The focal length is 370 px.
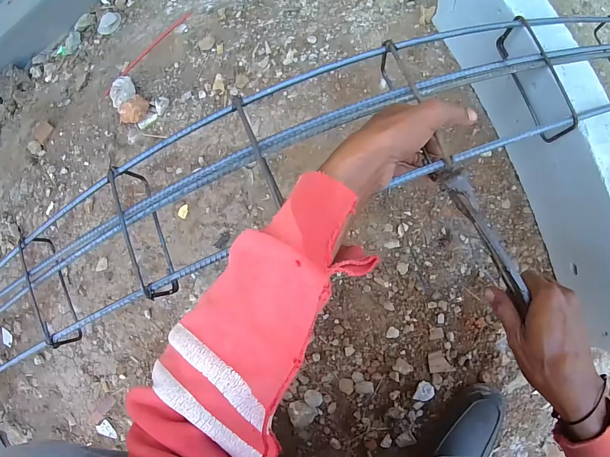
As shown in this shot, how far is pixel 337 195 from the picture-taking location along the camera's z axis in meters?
0.27

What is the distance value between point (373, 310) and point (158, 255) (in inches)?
14.37

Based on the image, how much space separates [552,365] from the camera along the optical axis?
0.24 meters

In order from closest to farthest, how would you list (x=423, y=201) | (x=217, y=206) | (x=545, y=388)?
(x=545, y=388) → (x=423, y=201) → (x=217, y=206)

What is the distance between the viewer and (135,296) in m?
0.34

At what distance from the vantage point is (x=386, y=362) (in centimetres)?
51.9

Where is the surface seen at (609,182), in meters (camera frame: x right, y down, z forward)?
(0.337, -0.067, 0.310)

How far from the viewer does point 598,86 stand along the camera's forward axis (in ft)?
1.05

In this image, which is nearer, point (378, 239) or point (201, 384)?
point (201, 384)

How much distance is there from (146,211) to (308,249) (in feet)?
0.62

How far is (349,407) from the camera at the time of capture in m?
0.52

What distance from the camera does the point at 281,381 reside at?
0.824 ft

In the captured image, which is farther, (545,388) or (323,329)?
(323,329)

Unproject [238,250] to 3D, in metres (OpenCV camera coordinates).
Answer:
(-0.046, 0.014, 0.255)

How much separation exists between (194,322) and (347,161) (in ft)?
0.51

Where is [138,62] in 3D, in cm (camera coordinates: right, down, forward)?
(-33.8, -34.7, 64.4)

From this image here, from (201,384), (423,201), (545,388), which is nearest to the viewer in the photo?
(201,384)

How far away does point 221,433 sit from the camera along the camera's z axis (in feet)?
0.67

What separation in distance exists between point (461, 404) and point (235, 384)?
429mm

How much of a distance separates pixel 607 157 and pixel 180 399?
18.76 inches

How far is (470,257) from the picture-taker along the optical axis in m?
0.52

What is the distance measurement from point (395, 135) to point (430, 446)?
48.8cm
